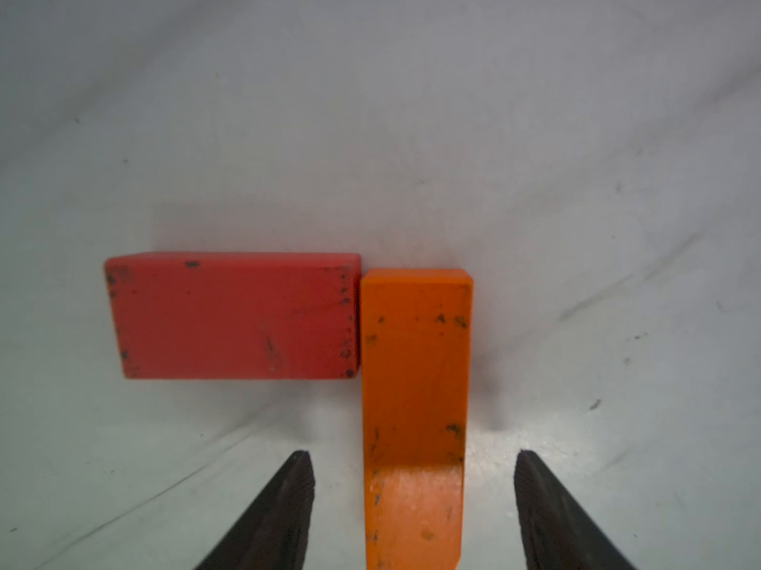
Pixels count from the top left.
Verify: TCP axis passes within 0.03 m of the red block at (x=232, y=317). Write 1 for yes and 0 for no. 0
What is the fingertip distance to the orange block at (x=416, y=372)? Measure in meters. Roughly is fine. 0.03 m
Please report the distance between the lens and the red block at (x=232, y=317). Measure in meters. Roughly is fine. 0.08 m
